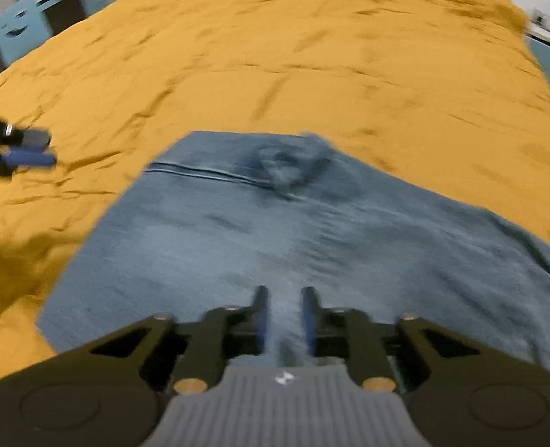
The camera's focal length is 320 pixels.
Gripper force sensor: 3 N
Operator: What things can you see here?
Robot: A blue-grey garment, a rumpled yellow cloth, a black gripper and a small dark purplish thing at the left edge.
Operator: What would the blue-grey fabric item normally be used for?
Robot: Wearing as clothing
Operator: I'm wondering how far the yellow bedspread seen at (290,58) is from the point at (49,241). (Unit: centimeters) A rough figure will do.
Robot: 48cm
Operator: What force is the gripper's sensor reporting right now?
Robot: 3 N
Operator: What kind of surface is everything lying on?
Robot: A wrinkled yellow cloth
